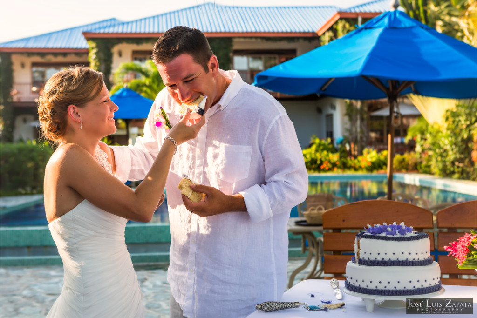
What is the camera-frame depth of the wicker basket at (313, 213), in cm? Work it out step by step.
Opposite edges: (303, 211), (324, 211)
Actual span parallel to the image plane ≈ 20.0 cm
Apparent span = 324 − 303 = 21 px
Focal length ≈ 480 px
Distance from the camera = focal length × actual span / apparent span = 480 × 20.0 / 21 = 457.1 cm
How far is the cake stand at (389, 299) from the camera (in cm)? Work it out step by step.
Opposite edges: (344, 292), (445, 291)
Actual span parallel to the image plane ≈ 34.0 cm
Apparent span = √((445 − 344)² + (292 − 291)²) = 101 px
Distance from the camera = focal length × actual span / apparent span = 480 × 34.0 / 101 = 161.6 cm
